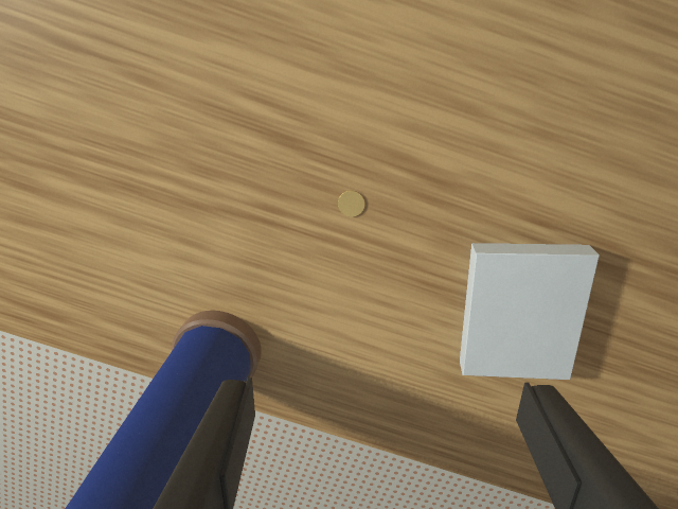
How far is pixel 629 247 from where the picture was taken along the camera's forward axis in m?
0.398

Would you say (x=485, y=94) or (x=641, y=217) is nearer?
(x=485, y=94)

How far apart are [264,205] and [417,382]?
243mm

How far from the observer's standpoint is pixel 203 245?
438 millimetres

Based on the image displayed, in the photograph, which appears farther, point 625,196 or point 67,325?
point 67,325

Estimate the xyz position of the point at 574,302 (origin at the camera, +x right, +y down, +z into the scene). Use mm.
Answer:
(205, 42, 400)

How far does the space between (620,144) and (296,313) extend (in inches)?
12.53

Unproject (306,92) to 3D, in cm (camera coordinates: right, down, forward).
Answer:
(-2.6, -13.0, 37.0)

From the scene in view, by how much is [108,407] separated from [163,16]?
1.518 metres

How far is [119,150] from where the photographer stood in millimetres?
406

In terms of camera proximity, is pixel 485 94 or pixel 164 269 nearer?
pixel 485 94

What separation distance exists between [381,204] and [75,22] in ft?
0.940

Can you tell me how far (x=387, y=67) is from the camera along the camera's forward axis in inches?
14.04

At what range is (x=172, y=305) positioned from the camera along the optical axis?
1.547ft

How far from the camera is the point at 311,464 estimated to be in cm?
156.2

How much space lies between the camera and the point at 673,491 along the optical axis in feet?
1.675

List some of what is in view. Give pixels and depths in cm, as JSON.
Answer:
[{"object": "coin", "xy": [351, 204], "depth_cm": 40.4}, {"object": "box", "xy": [525, 309], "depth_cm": 40.7}]

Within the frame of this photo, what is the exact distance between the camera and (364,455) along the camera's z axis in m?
1.519
